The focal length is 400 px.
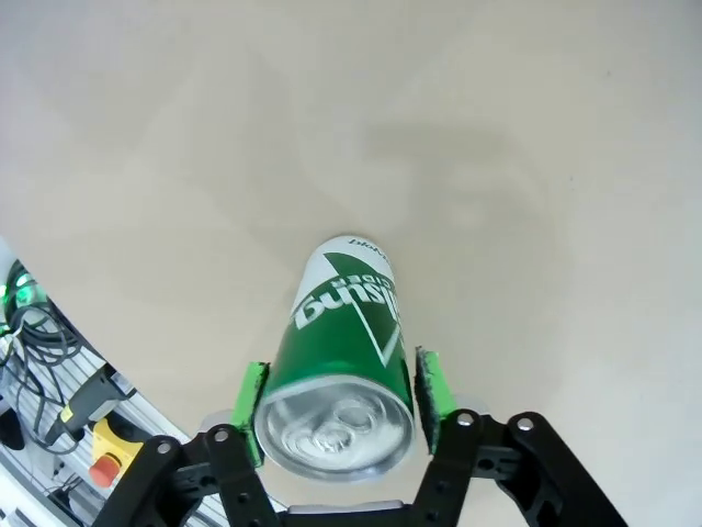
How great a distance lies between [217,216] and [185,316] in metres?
0.081

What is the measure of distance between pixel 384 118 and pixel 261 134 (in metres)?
0.076

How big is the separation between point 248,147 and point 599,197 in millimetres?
231

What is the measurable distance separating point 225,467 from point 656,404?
14.17 inches

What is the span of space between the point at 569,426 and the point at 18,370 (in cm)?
73.7

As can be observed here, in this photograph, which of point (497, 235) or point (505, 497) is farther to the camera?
point (505, 497)

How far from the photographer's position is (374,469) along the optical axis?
11.6cm

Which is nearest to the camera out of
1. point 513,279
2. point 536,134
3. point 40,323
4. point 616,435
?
point 536,134

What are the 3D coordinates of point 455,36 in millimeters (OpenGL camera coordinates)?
(64, 141, -202)

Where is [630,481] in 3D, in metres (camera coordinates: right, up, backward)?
(0.290, -0.219, -0.288)

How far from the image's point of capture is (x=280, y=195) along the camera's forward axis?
240 millimetres

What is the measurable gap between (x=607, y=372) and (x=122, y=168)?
397 mm

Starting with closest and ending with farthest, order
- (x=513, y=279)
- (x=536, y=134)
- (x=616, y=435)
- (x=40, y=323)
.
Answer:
(x=536, y=134) → (x=513, y=279) → (x=616, y=435) → (x=40, y=323)

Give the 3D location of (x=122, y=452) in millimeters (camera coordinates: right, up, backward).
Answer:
(-320, -256, -443)

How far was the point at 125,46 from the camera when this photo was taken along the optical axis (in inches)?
8.54

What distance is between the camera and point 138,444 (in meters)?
0.464

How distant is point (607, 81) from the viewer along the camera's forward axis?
0.198 meters

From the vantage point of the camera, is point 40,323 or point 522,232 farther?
point 40,323

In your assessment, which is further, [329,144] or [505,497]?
[505,497]

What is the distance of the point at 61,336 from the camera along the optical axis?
0.376 meters

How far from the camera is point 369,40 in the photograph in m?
0.208

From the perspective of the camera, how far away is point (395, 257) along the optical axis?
245 millimetres

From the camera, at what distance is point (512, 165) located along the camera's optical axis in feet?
0.727
